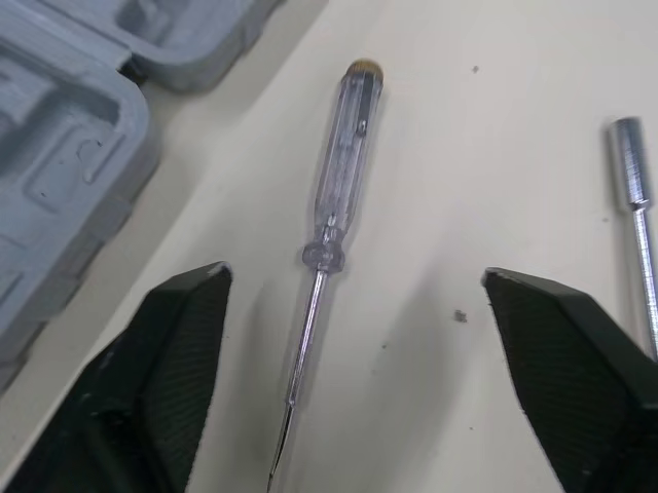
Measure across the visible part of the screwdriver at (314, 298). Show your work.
True size ≈ 12.9 cm
Edge pixels: (277, 471), (366, 59)
Size in the image = √((366 - 277)² + (471 - 59)²) = 422 px
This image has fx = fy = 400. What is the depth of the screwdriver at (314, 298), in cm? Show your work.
Distance from the camera = focal length · true size / size in the image = 400 · 12.9 / 422 = 12.2 cm
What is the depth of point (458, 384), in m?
0.120
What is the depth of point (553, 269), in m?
0.130
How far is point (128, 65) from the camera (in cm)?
11.7
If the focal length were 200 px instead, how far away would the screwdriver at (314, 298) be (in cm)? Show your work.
Distance from the camera = focal length · true size / size in the image = 200 · 12.9 / 422 = 6.1 cm
